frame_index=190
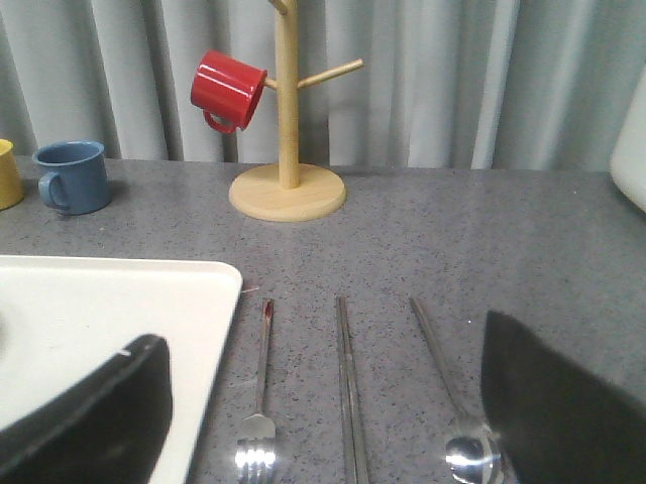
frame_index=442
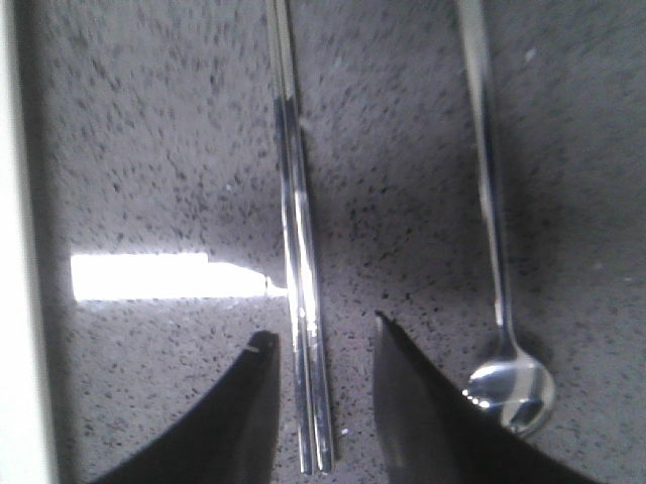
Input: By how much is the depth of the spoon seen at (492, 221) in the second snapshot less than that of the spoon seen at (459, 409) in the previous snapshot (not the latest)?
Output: 163 millimeters
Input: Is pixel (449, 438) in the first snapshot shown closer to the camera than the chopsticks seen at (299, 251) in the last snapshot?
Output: no
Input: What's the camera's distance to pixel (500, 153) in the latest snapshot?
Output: 186 millimeters
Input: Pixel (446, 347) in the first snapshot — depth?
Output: 405 millimeters
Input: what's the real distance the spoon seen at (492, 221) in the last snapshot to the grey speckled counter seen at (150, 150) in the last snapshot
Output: 131 millimeters
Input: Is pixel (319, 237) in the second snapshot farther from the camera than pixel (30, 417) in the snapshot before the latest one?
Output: yes
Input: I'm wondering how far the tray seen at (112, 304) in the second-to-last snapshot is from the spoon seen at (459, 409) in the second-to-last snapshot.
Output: 303 millimeters
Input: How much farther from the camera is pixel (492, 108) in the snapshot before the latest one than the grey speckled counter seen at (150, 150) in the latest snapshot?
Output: 482 millimeters
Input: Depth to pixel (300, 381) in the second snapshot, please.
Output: 199 millimeters
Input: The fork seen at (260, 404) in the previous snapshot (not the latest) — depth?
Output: 353 millimeters
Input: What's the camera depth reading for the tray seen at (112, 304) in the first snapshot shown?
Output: 444 millimeters
